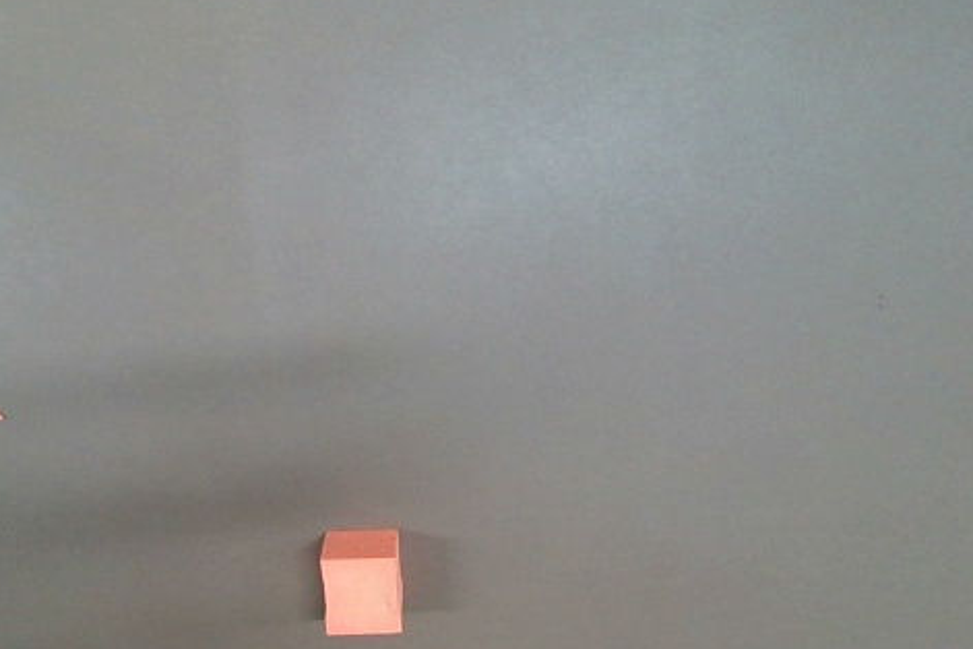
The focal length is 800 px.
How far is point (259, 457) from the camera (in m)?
0.66
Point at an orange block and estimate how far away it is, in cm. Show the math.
Pixel: (364, 583)
Edges: (359, 531), (363, 636)
Size in pixels = √((363 − 359)² + (636 − 531)²) = 105 px
Actual size ≈ 8.2 cm
Depth = focal length × actual size / size in pixels = 800 × 8.2 / 105 = 62.5 cm
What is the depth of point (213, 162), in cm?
60.5
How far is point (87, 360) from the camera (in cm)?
64.6
